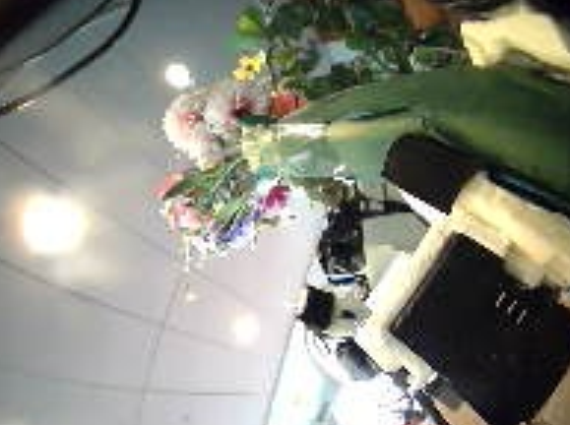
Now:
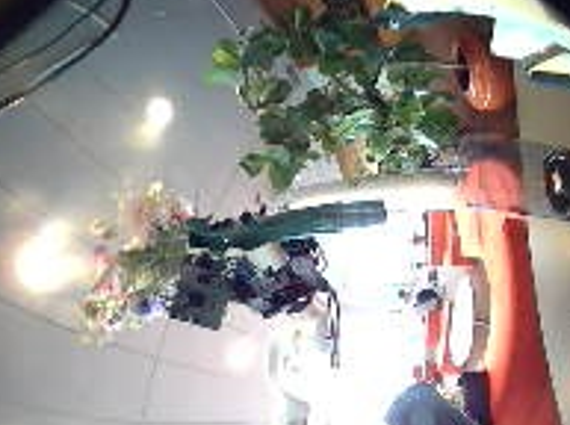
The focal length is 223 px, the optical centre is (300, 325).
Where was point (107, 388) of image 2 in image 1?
[110, 355]
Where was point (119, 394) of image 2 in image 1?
[122, 361]
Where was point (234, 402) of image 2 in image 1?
[236, 374]
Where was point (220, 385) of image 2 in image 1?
[223, 356]
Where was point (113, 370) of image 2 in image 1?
[117, 337]
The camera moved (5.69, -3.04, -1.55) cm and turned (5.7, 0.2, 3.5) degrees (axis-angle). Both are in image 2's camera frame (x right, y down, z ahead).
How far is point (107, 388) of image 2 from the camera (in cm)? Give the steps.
In image 1: (110, 355)
Lens distortion: too large to triangulate
Estimated depth ~ 117.5 cm
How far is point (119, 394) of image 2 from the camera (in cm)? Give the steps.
In image 1: (122, 361)
Lens distortion: too large to triangulate
Estimated depth ~ 125.0 cm
